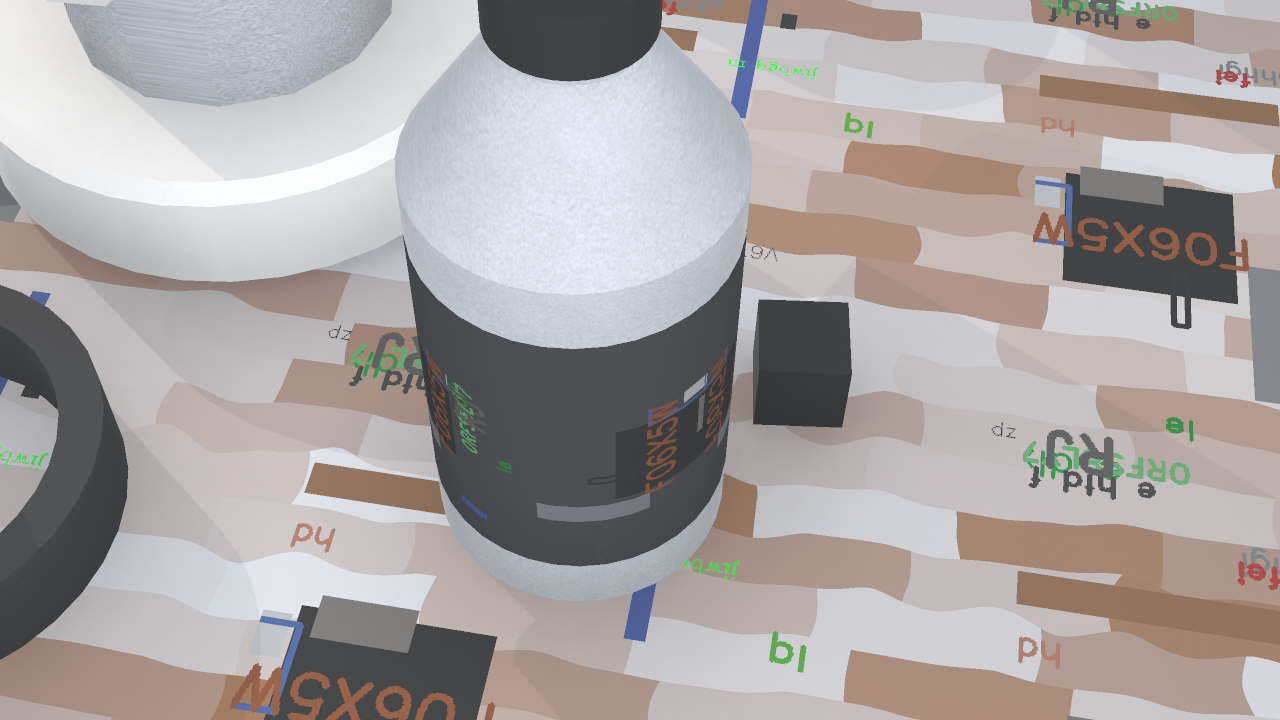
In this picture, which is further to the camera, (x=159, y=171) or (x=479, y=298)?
(x=159, y=171)

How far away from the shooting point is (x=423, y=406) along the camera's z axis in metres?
0.401

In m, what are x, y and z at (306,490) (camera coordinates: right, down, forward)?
(-0.075, 0.029, 0.387)

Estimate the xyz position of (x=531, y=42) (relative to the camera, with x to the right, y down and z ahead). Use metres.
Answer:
(-0.017, -0.049, 0.267)

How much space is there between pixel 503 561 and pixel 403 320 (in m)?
0.079

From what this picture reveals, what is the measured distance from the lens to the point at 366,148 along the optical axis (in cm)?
40.4

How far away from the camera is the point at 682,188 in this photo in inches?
11.38

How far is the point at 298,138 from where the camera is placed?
1.329ft

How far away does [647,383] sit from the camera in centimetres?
31.3

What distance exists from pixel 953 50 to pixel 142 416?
0.239 metres

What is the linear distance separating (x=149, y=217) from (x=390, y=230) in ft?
0.190

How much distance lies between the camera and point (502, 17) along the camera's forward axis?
267 mm

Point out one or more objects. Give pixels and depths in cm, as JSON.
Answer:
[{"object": "cube", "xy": [801, 363], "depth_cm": 38.4}]

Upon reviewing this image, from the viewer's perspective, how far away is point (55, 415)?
0.398m

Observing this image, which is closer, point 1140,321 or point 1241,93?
point 1140,321

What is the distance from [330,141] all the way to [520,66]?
0.469 feet

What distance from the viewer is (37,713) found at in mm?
353

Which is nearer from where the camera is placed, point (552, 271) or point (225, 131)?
point (552, 271)
